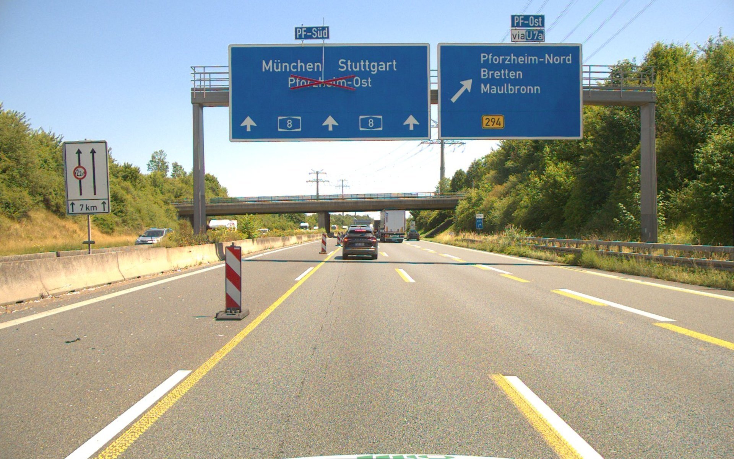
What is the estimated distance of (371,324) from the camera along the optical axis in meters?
10.0

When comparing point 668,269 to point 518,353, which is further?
point 668,269

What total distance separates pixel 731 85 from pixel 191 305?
34.1 m

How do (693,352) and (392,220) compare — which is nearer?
(693,352)

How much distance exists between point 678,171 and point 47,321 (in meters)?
32.6

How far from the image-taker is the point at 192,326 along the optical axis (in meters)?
9.91

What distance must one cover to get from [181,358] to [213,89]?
2308cm

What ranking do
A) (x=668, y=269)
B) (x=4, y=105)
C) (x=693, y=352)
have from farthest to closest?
(x=4, y=105) > (x=668, y=269) > (x=693, y=352)

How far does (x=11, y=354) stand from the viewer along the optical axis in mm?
7524

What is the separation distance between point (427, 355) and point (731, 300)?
33.9ft

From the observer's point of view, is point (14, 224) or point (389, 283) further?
point (14, 224)

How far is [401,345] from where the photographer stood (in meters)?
8.22

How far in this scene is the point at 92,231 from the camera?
70889 mm

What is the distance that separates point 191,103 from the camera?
28611 mm

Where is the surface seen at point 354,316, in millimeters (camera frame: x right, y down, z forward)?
(-333, 1518, 10852)

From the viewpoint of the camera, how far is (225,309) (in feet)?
36.2

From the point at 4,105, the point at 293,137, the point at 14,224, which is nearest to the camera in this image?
the point at 293,137

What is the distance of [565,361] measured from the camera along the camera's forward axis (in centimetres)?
739

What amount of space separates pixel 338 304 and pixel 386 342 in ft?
14.2

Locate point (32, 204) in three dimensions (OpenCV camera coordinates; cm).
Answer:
(-3366, -201, 6097)

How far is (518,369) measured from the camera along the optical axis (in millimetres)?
6847

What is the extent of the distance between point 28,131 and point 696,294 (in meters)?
65.3

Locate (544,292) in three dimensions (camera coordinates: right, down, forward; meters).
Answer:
(4.40, 1.62, 15.81)
